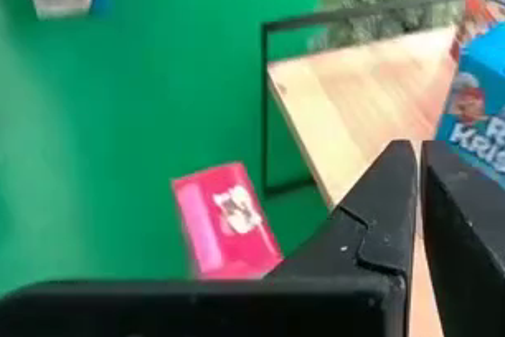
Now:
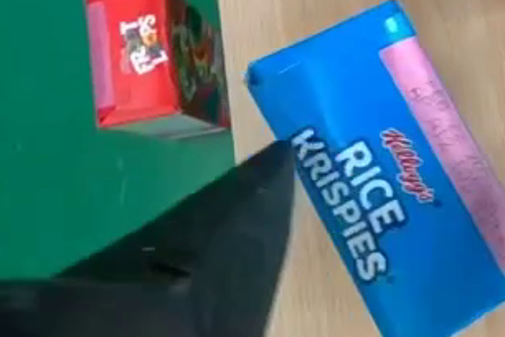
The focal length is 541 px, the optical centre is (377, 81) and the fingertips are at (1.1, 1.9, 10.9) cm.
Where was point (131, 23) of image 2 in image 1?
[223, 195]
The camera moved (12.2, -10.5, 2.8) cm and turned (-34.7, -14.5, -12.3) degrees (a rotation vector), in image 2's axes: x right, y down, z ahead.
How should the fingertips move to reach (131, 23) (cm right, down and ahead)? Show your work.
Match in image 1: (223, 195)
Lens distortion: small
Without the rotation = (223, 195) rotated by (34.7, 14.5, 12.3) degrees = (377, -166)
Disparity in x = 377 − 131 = 246 px
Pixels from centre = 377 − 377 = 0 px
Depth = (focal length × move right − pixels from centre × move ahead) ÷ disparity = (541 × 12.2 − 0 × 2.8) ÷ 246 = (6600.2 − 0) ÷ 246 = 6600.2 ÷ 246 = 26.8 cm
Right of the camera = (x − centre x) × depth ÷ focal length = (131 − 377) × 26.8 ÷ 541 = -12.2 cm
Down from the camera = (y − centre y) × depth ÷ focal length = (23 − 81) × 26.8 ÷ 541 = -2.9 cm
Offset = (right, down, depth) − fingertips = (-12.2, -2.9, 26.8) − (1.1, 1.9, 10.9) = (-13.3, -4.8, 15.9) cm
Between the fingers? no
